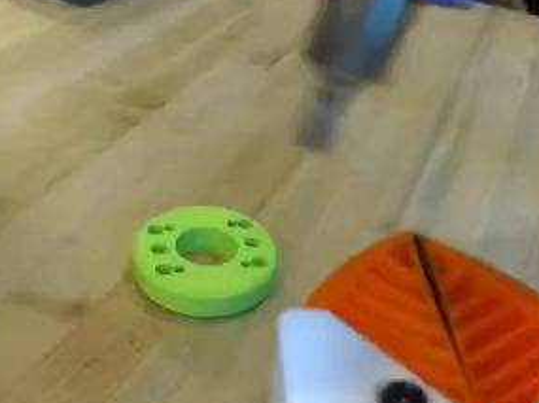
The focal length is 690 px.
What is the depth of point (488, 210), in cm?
51.8
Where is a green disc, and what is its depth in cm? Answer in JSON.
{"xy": [205, 256], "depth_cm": 43.4}
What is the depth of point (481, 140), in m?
0.608
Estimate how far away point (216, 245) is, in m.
0.434
